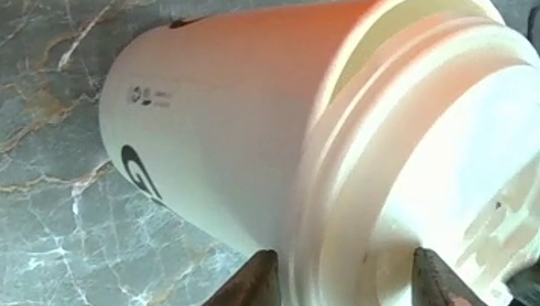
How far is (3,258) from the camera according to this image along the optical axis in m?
0.21

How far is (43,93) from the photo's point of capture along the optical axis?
20.8 centimetres

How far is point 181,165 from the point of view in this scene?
175mm

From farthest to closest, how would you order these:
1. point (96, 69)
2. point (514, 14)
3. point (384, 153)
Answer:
point (514, 14)
point (96, 69)
point (384, 153)

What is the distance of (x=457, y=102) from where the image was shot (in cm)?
13.1

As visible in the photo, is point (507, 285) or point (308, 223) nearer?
point (308, 223)

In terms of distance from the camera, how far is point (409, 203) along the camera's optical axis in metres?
0.13

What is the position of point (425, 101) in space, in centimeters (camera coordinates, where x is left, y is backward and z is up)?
(-3.2, -13.1, 1.0)

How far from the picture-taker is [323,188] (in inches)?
5.07

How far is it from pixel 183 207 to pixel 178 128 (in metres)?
0.02

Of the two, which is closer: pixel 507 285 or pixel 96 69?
pixel 507 285

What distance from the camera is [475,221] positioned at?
0.15 m

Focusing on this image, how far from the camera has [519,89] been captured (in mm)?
142

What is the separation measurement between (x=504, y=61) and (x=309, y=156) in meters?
0.05

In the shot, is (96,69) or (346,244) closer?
(346,244)

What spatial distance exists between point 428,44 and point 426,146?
22 mm

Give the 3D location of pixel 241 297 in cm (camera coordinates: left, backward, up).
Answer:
(0.5, -11.6, -2.5)

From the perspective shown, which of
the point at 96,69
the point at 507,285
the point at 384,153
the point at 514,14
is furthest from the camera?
the point at 514,14

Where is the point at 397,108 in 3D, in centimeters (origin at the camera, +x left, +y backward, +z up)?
(-2.6, -13.1, 0.9)

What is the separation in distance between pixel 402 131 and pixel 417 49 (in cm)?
1.8

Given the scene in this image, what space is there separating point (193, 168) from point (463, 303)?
0.276 ft

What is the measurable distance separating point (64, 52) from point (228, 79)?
73 mm

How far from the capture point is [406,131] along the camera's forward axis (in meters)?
0.13
